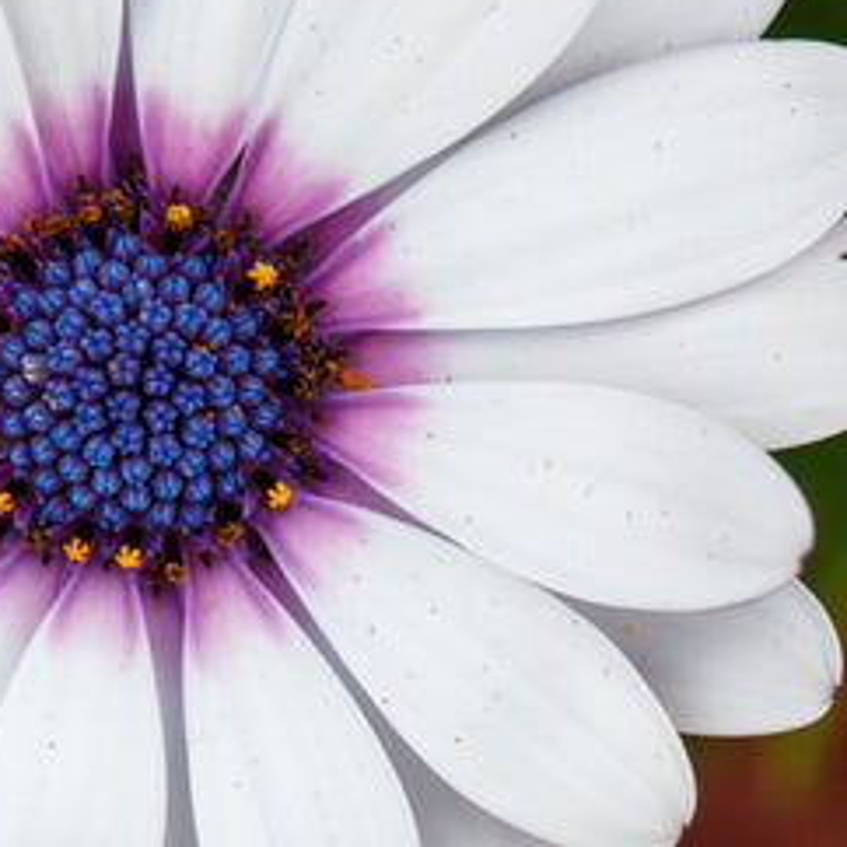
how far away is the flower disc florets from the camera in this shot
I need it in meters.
0.156 m
